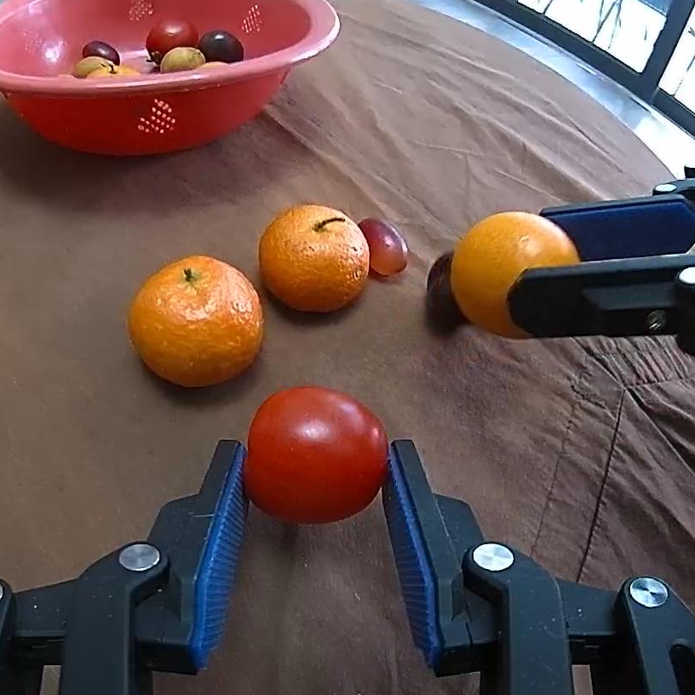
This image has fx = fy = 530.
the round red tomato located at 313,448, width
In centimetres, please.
3.0 centimetres

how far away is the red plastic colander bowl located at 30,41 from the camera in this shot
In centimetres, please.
23.7 centimetres

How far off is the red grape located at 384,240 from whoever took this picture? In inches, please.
7.8 inches

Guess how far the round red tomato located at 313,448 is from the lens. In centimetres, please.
10.4 centimetres

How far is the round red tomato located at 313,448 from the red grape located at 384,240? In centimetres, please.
11.2 centimetres

